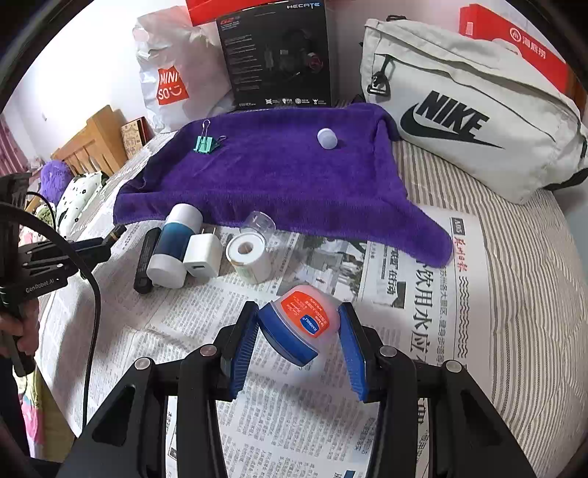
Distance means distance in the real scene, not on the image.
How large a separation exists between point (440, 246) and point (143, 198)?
1.003ft

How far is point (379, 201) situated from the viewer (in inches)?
6.36

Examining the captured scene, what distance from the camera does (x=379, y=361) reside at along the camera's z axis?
0.070 m

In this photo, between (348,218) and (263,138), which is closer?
(348,218)

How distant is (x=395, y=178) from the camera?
17.8cm

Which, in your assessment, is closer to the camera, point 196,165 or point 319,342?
point 319,342

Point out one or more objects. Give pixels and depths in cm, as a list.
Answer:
- small blue-lidded plastic jar [299, 327]: 10.0 cm
- tape roll [247, 257]: 15.7 cm
- white charger [203, 254]: 16.9 cm

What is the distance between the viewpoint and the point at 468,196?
0.211m

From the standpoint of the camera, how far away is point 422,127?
0.237 metres

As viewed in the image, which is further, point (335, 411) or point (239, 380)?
point (335, 411)

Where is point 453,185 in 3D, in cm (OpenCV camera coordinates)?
(19.1, -7.9, 22.4)

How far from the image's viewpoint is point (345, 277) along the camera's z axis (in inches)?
6.77

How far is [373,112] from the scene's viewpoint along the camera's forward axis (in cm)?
26.2

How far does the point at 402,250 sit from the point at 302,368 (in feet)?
0.399

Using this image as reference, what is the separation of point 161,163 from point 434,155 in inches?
16.11

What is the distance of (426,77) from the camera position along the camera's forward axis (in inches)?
7.47

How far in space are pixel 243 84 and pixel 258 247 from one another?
40.4 cm

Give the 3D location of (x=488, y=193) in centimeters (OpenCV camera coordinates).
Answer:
(24.8, -7.5, 21.3)
